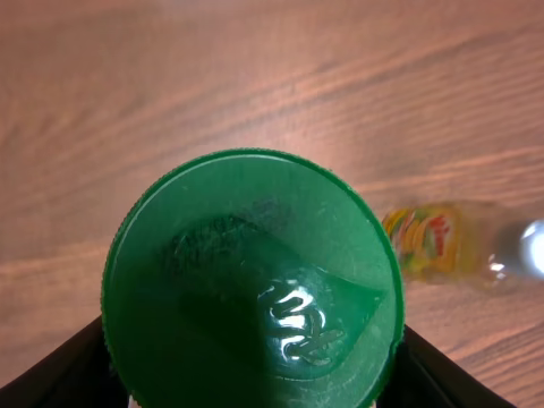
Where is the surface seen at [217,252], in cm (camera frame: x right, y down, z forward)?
(-1.2, 1.1, 8.1)

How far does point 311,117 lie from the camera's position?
0.35 meters

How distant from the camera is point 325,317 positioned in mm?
79

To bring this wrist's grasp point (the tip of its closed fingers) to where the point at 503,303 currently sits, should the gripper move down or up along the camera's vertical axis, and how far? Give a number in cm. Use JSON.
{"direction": "down", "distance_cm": 5.9}

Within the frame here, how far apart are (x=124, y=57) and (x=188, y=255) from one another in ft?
1.04

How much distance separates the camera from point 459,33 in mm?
374

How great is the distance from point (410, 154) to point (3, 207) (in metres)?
0.38

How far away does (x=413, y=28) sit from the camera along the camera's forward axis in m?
0.37

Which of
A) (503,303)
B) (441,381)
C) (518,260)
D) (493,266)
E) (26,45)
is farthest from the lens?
(503,303)

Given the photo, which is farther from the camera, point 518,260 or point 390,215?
point 390,215

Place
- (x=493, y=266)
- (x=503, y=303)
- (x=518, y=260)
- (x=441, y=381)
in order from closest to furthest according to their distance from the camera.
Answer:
(x=441, y=381), (x=518, y=260), (x=493, y=266), (x=503, y=303)

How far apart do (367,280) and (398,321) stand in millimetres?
10

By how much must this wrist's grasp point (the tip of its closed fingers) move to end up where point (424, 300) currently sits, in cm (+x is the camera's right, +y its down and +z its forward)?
(14.8, 5.6, 25.5)

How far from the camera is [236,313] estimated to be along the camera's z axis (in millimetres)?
79

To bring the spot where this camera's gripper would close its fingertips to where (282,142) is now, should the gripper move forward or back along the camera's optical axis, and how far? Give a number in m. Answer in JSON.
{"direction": "forward", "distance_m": 0.250}

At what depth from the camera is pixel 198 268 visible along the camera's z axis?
8.0cm

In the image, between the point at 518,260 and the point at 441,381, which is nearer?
the point at 441,381

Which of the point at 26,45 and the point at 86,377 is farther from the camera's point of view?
the point at 26,45

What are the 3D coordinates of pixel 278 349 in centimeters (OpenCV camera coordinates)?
(0.1, 3.1, 7.8)

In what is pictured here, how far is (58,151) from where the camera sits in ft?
1.05

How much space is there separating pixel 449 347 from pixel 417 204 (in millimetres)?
135

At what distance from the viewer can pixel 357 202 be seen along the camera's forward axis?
0.08 meters

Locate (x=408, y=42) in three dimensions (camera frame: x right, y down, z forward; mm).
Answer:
(132, -157, 367)

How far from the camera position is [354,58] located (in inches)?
14.16

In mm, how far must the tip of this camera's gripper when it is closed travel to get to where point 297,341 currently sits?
22

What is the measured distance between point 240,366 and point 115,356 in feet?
0.09

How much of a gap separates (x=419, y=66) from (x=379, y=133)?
0.08 m
